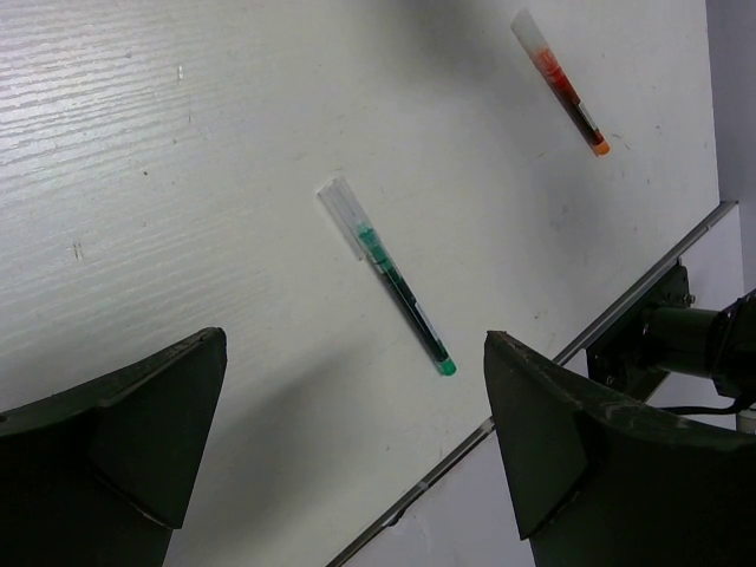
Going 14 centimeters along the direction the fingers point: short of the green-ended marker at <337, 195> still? no
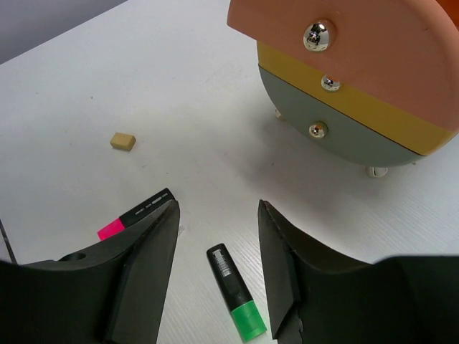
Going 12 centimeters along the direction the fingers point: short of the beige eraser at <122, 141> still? yes
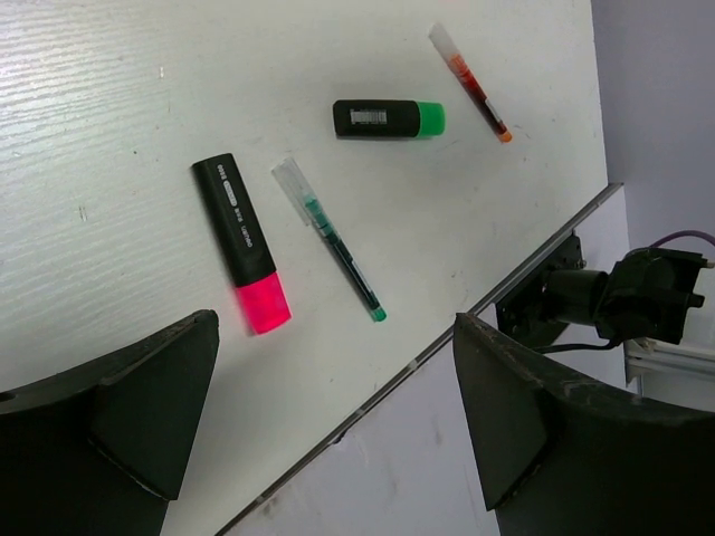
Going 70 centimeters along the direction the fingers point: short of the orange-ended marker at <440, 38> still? no
